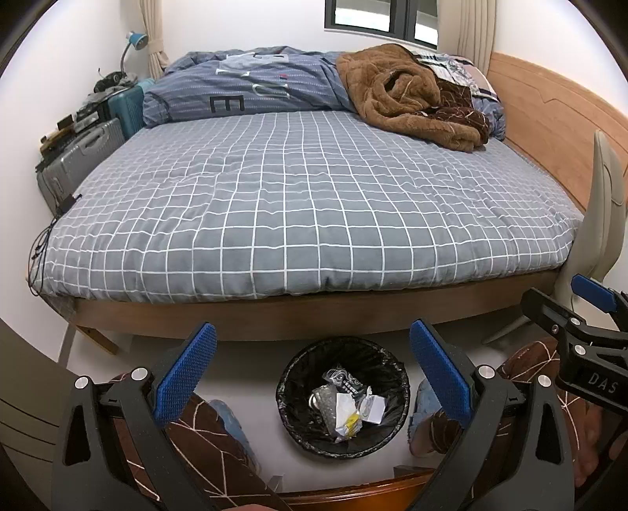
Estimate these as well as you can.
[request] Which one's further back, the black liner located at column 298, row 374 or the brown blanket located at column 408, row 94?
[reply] Looks like the brown blanket.
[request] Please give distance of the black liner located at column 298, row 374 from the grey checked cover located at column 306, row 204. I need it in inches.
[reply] They're about 14.5 inches apart.
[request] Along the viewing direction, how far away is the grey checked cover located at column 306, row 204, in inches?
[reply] Roughly 16.1 inches.
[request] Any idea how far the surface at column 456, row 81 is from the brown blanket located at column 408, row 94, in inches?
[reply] My estimate is 19.2 inches.
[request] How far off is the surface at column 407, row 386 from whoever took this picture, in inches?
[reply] It's roughly 17.5 inches from the lens.
